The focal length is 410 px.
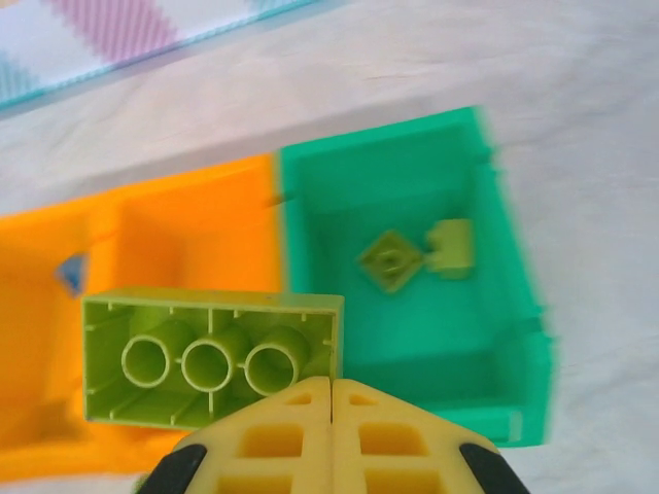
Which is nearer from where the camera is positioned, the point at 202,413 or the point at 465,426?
the point at 202,413

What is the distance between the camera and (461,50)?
33.1 cm

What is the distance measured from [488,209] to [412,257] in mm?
67

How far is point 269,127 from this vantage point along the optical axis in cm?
35.3

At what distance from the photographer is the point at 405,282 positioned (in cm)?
27.7

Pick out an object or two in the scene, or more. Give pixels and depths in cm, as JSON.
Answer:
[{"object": "olive-green brick", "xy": [211, 355], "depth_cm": 11.2}]

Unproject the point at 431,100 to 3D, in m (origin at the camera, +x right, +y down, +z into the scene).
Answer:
(0.086, -0.119, 0.322)

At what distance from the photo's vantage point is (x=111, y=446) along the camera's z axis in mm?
237

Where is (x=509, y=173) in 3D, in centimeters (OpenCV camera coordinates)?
(13.2, -5.4, 28.9)

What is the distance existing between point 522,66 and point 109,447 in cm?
39.1

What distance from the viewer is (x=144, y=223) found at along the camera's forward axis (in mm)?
286

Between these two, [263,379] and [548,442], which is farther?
[548,442]

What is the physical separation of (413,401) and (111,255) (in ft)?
0.689

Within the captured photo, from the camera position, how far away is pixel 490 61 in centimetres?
32.1

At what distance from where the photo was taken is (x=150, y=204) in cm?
27.3

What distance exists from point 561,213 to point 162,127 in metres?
0.347

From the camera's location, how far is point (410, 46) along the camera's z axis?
1.129ft

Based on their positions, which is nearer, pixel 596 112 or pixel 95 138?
pixel 596 112
